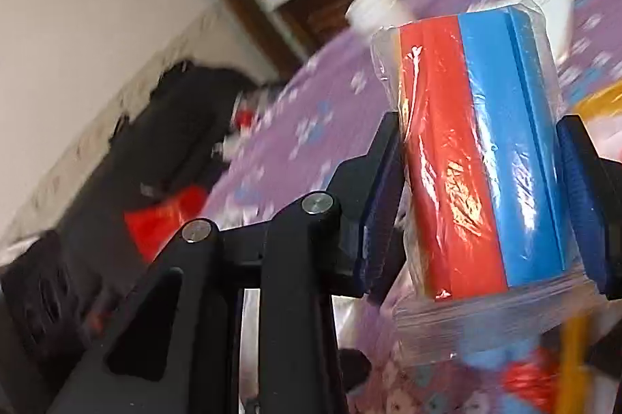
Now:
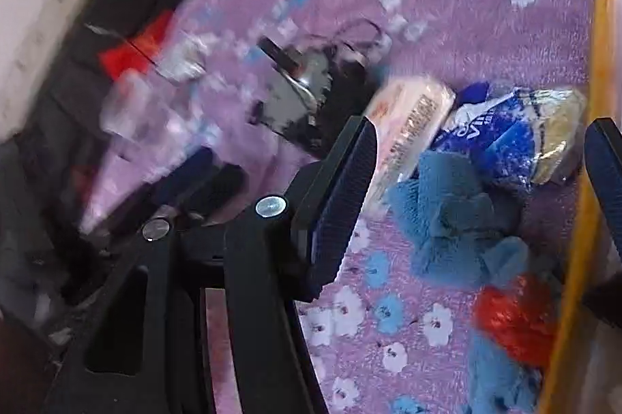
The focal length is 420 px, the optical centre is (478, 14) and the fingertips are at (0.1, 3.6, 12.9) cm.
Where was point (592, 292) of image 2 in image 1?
[591, 351]
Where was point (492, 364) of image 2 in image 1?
out of view
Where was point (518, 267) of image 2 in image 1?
[532, 343]
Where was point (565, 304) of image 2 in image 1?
[568, 355]
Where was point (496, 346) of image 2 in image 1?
[522, 401]
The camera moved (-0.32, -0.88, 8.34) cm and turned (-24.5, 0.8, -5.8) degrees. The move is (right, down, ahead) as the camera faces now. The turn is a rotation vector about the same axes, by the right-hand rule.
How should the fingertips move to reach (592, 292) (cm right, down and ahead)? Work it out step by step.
In image 1: (591, 351)
Lens distortion: too large to triangulate
Depth ≈ 12.3 cm
Right of the camera ≈ 4.1 cm
Down from the camera ≈ 10.0 cm
Offset = (right, down, depth) - fingertips = (4.1, 10.0, 12.3) - (0.1, 3.6, 12.9) = (4.0, 6.4, -0.6) cm
Between the fingers? no
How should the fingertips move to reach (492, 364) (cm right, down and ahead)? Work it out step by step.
In image 1: out of view, so can't triangulate
Depth ≈ 11.8 cm
Right of the camera ≈ 0.6 cm
Down from the camera ≈ 13.3 cm
Offset = (right, down, depth) - fingertips = (0.6, 13.3, 11.8) - (0.1, 3.6, 12.9) = (0.5, 9.7, -1.1) cm
Between the fingers? no
